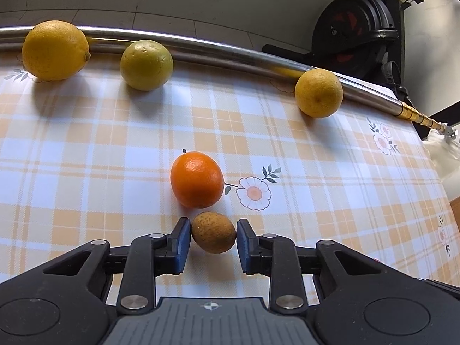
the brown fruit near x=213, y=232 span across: 0.027m
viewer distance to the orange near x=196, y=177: 0.168m
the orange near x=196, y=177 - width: 0.035m
